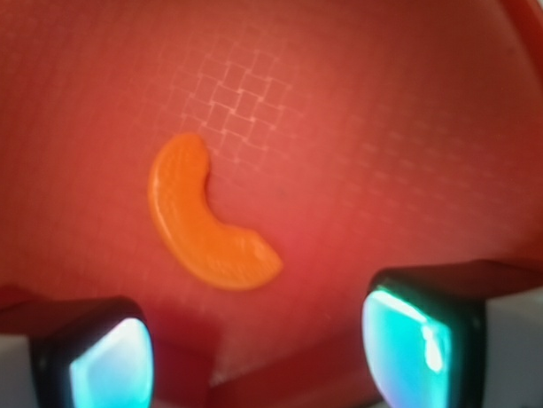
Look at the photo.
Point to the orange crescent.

(205, 219)

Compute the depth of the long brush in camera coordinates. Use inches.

I can't tell, because I don't see any long brush.

